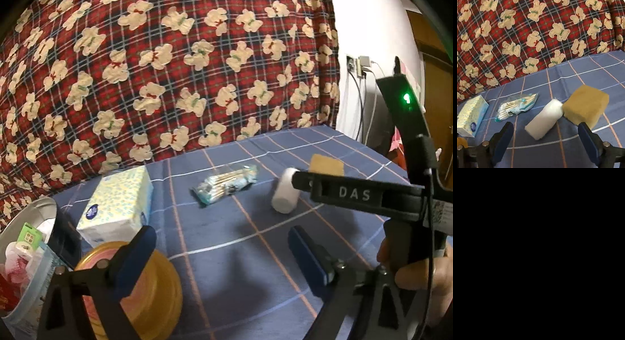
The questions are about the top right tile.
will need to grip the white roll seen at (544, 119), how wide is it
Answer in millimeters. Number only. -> 33
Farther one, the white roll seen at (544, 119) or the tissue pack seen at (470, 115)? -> tissue pack
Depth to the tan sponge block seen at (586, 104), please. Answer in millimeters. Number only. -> 141
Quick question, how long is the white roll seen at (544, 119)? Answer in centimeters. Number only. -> 7.8
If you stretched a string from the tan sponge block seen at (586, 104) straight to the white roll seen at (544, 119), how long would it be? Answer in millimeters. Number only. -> 72
